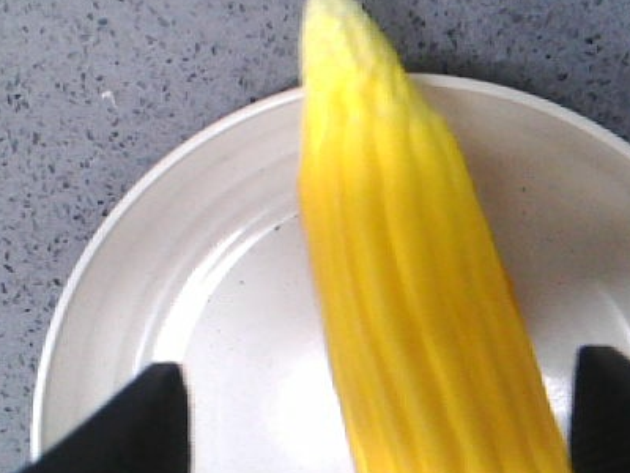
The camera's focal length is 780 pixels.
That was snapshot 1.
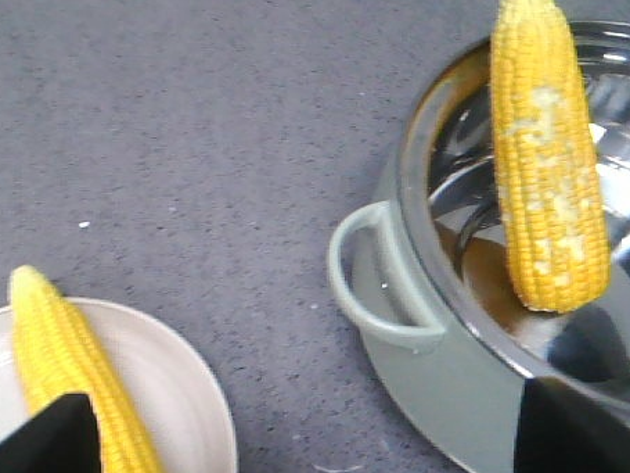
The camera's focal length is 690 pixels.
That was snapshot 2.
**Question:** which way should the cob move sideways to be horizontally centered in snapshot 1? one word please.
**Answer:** left

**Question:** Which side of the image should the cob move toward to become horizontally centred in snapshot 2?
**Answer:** left

